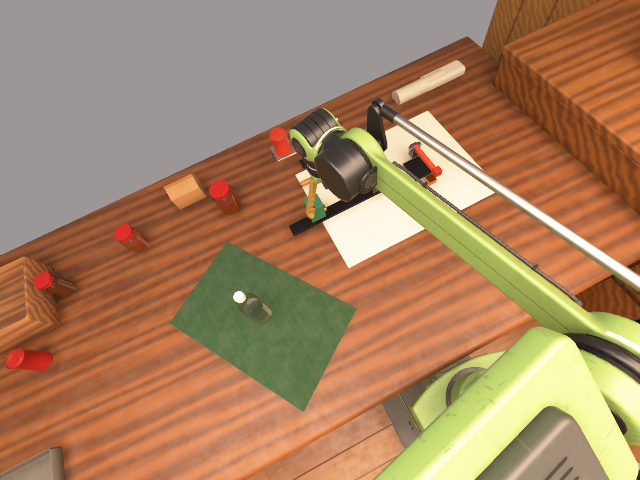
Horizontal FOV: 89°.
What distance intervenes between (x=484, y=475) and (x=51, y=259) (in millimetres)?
1771

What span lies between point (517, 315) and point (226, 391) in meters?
1.014

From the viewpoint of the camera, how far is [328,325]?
1158mm

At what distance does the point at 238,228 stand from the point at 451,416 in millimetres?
1221

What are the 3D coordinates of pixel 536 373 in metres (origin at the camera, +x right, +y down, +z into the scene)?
(0.169, 0.104, 0.256)

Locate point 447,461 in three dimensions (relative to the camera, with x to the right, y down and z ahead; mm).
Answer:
(93, 162, 240)

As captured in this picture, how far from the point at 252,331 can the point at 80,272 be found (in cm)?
82.4

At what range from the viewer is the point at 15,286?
1392 mm

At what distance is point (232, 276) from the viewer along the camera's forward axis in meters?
1.285

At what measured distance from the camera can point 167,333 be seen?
1231 mm

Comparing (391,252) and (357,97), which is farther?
(357,97)

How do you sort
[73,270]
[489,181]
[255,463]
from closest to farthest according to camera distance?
[489,181]
[255,463]
[73,270]

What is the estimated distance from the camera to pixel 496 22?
233.6cm

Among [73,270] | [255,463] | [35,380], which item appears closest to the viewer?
[255,463]

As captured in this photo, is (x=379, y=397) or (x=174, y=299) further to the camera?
(x=174, y=299)

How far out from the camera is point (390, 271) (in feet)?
3.994

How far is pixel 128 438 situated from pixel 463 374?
3.661ft

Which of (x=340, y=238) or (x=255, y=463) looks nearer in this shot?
(x=255, y=463)

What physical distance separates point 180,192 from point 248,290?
1.733 ft

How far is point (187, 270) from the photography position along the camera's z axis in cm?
133.1

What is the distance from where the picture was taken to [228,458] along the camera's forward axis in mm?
1034

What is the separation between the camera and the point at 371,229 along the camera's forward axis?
1.294 m

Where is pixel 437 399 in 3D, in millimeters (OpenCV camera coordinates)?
(359, 487, 1001)
